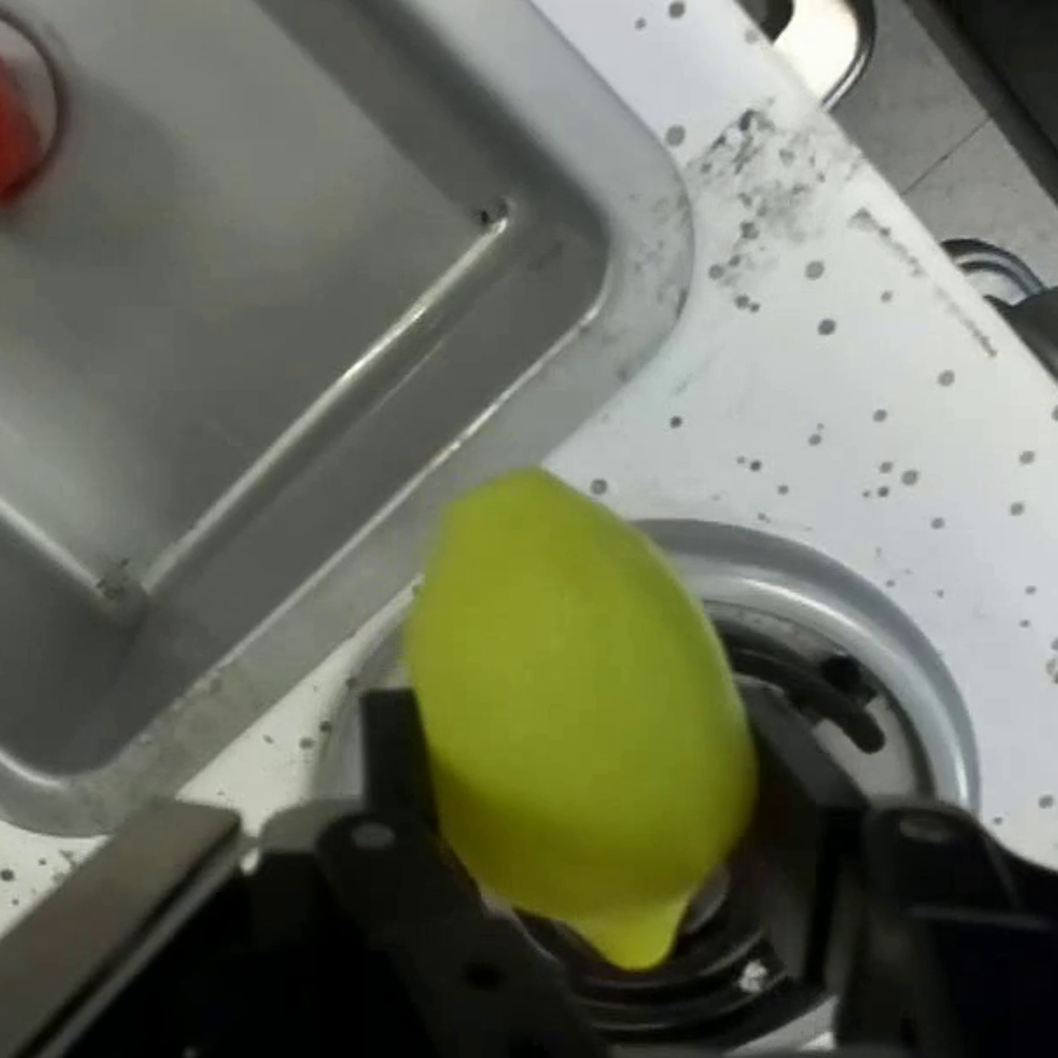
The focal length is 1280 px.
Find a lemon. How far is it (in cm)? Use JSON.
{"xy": [590, 746], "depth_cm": 13.7}
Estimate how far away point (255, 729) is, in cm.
27.1
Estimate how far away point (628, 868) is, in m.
0.137
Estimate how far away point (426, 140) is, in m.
0.268
